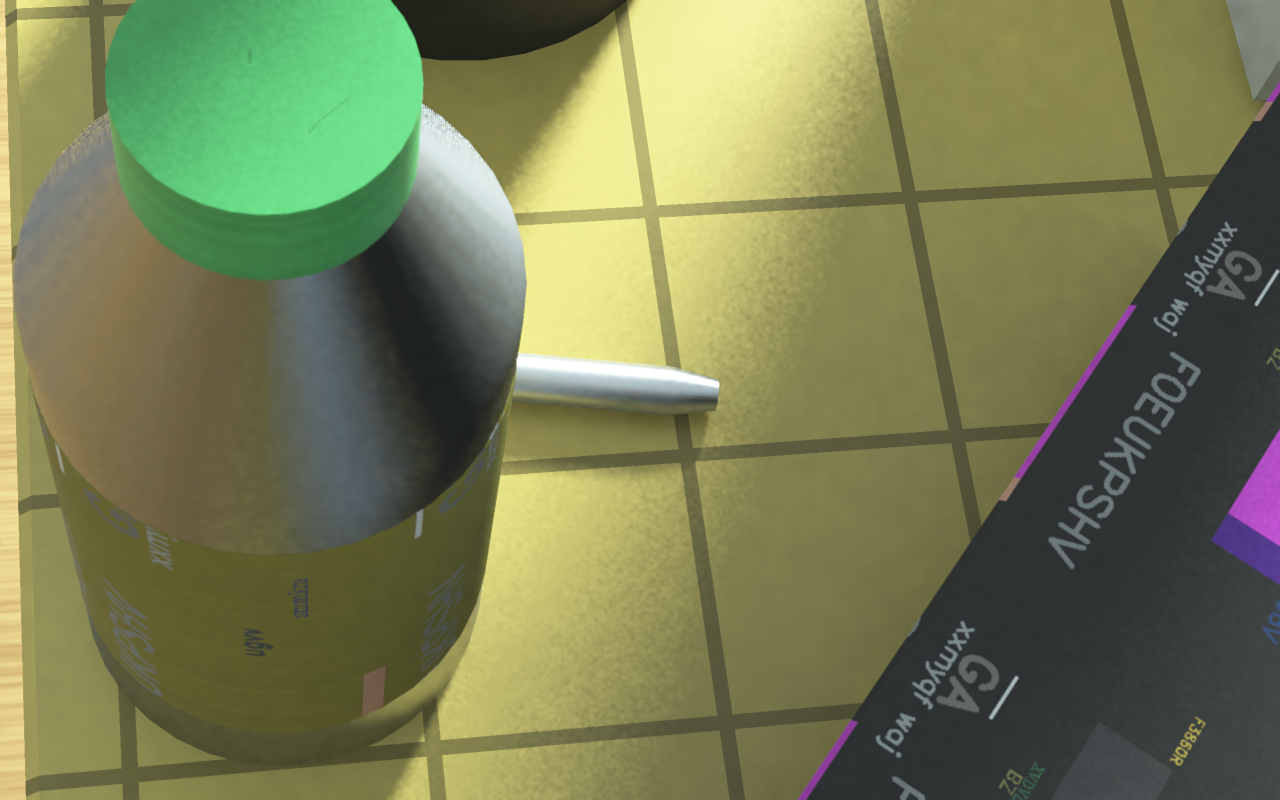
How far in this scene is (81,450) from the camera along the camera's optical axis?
269 mm

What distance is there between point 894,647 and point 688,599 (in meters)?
0.031

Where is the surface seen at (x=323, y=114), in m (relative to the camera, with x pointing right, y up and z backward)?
(-0.030, 0.027, -0.238)

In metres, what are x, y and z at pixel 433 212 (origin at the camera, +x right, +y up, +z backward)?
(-0.021, 0.019, -0.259)

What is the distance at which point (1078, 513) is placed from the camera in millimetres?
304

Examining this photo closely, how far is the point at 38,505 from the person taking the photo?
0.357 meters

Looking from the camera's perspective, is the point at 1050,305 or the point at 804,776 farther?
the point at 1050,305

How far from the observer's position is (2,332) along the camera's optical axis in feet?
3.410

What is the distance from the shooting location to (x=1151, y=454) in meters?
0.308

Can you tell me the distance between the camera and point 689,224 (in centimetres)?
38.9

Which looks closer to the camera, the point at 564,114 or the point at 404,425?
the point at 404,425

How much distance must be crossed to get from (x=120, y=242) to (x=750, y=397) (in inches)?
5.64

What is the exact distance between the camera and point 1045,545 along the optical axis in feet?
0.989

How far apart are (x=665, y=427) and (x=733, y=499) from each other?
0.015 m

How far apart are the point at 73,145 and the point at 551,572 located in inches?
4.42

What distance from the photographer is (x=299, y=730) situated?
0.331 m

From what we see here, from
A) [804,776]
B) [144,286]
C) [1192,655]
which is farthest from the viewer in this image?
[804,776]

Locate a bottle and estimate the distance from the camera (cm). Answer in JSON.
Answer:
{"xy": [273, 372], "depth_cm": 25.4}
